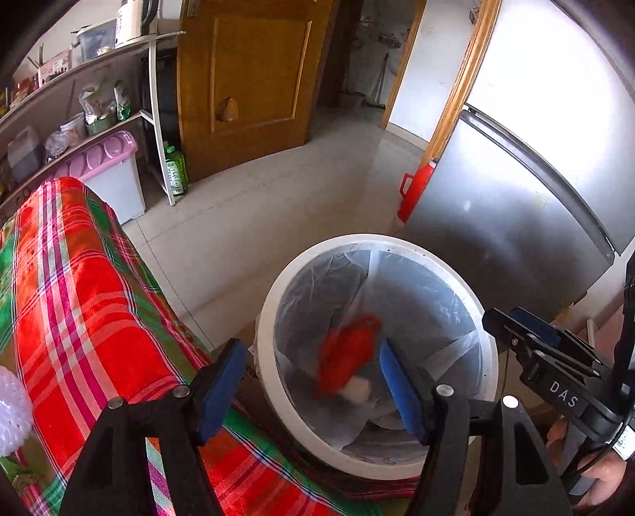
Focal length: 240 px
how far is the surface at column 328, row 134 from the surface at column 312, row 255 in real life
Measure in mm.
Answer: 1740 millimeters.
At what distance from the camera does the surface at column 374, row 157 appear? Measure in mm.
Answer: 1516 millimeters.
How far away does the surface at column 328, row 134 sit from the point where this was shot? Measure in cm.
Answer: 161.5 centimeters.
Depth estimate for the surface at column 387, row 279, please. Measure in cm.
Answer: 29.4 centimeters.
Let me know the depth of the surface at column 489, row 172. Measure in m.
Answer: 0.374 meters.
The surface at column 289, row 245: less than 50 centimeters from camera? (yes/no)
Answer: No.
